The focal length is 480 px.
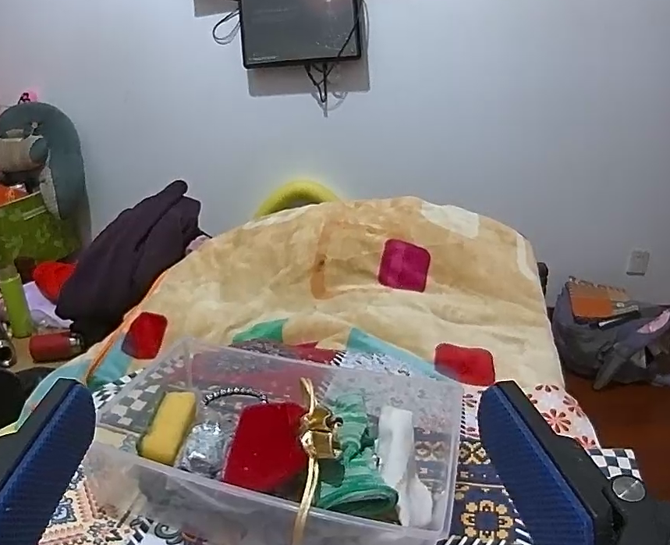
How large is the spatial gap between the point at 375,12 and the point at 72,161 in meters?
1.269

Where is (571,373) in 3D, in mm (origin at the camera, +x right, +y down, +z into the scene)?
(773, 328, 1414)

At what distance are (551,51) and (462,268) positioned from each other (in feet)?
3.377

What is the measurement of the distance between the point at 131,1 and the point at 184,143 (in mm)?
607

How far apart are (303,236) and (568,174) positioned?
112.4cm

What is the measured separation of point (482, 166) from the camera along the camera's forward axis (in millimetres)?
1566

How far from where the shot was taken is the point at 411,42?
144.3 cm

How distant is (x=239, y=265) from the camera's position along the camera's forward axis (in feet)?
2.920

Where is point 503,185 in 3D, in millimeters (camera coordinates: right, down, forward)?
(586, -293, 1579)

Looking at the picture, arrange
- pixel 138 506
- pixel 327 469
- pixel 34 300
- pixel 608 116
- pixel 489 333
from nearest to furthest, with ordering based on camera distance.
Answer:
pixel 327 469 → pixel 138 506 → pixel 489 333 → pixel 34 300 → pixel 608 116

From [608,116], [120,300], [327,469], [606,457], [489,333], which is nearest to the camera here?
[327,469]

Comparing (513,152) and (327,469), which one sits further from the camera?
(513,152)

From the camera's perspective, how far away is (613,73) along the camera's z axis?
1.358 m

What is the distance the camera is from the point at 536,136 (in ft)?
4.905

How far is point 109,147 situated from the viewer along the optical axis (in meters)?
1.731

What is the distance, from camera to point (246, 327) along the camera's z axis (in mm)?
777

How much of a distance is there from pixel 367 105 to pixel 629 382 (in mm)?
1254

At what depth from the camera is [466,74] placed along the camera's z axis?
145.6 centimetres

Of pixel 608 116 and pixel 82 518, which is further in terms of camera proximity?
pixel 608 116

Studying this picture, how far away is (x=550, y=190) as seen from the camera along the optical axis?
155.7cm

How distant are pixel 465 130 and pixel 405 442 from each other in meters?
1.402

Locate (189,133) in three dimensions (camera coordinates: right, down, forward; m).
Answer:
(-0.532, -0.511, 1.673)

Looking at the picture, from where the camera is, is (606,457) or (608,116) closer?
(606,457)
